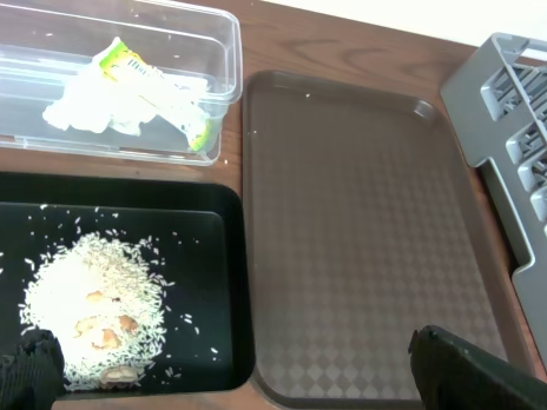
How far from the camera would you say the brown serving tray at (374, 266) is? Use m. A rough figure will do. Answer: 0.41 m
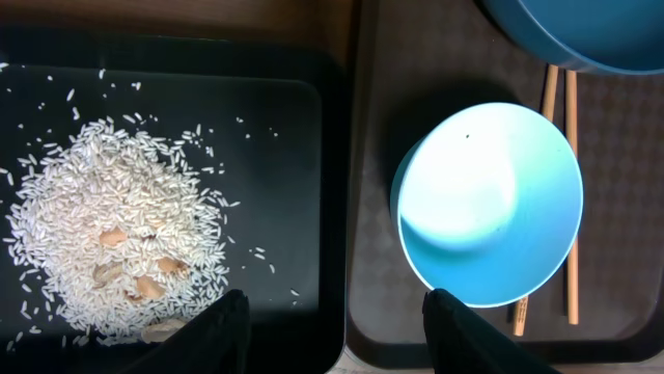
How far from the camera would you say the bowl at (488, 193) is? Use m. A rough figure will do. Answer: 0.24 m
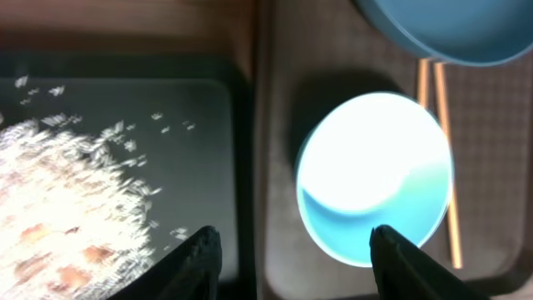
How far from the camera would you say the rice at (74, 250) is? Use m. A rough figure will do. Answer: 0.19 m
